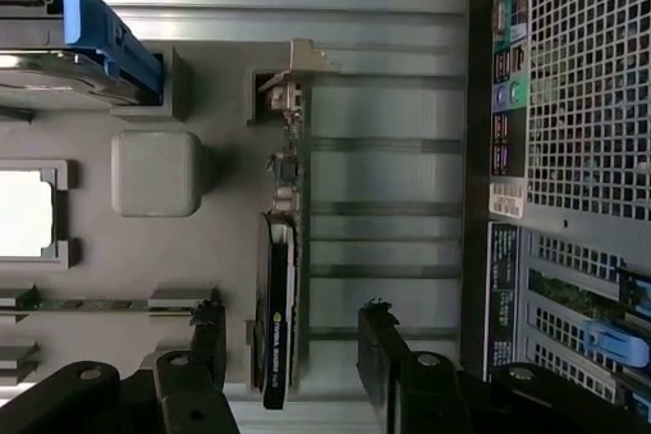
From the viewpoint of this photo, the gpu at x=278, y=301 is 234 millimetres away.
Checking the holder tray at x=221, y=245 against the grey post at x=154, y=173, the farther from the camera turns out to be the holder tray.
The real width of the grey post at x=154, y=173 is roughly 30 millimetres.
